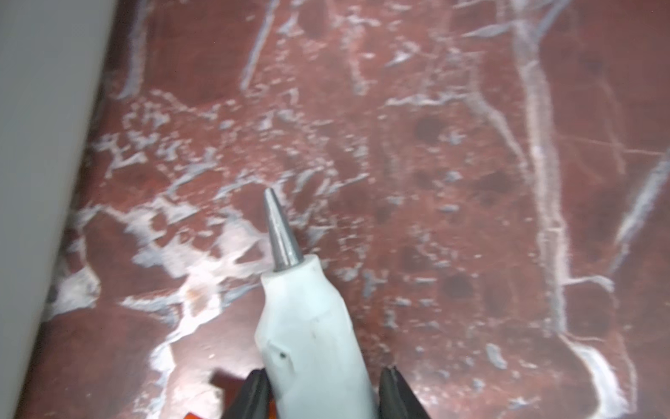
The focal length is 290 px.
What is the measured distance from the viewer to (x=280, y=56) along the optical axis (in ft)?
0.327

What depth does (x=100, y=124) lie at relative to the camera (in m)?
0.100

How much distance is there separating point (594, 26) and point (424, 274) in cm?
9.3

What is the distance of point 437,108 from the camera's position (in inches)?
3.96

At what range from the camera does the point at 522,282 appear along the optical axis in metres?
0.104

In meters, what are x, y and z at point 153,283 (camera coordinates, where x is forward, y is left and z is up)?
(0.104, 0.068, -0.026)

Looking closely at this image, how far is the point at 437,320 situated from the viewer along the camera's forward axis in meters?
0.104

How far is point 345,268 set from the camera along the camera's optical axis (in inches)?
4.07

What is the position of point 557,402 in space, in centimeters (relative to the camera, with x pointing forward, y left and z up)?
(10.6, -8.1, -6.6)

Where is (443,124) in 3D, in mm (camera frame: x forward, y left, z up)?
(101, -37, 27)

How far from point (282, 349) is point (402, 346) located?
4.8 cm

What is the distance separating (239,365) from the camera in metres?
0.105

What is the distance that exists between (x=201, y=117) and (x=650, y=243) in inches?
6.33

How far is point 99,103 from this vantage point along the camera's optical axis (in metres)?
0.100

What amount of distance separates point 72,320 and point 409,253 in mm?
130

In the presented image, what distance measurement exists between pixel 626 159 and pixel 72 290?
0.203 meters

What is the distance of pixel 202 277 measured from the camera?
104 millimetres

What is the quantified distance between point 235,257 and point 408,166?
69 mm
